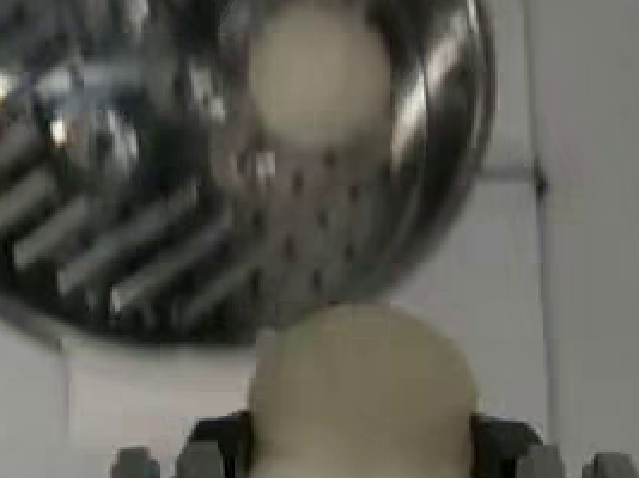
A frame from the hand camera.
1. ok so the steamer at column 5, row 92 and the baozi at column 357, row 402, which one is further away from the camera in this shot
the steamer
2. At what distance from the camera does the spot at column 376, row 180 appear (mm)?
Maybe 410 mm.
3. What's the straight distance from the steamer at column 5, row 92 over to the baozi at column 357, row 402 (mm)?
About 274 mm.
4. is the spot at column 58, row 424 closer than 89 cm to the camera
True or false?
true
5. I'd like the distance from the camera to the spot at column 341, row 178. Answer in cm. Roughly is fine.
About 42 cm.
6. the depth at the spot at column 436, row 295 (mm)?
Depth: 587 mm.
